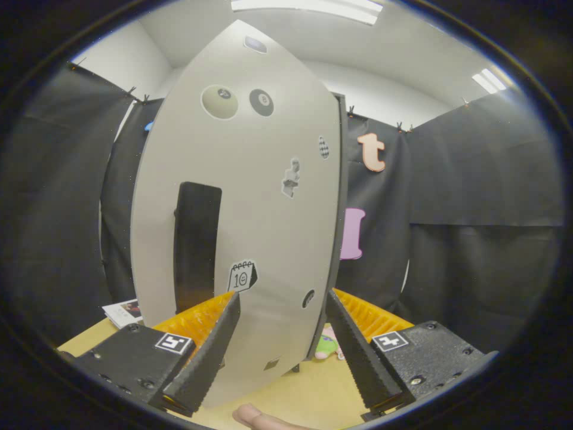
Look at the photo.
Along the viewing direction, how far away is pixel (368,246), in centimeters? Somewhere near 102.3 cm.
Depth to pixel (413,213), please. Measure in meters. 1.017 m, roughly.
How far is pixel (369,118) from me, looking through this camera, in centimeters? The camera is 105.7 cm from pixel (369,118).
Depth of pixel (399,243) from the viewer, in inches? 40.3 in or so.
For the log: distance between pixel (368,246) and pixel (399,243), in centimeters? approx 22.5 cm
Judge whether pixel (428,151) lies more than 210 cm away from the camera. No
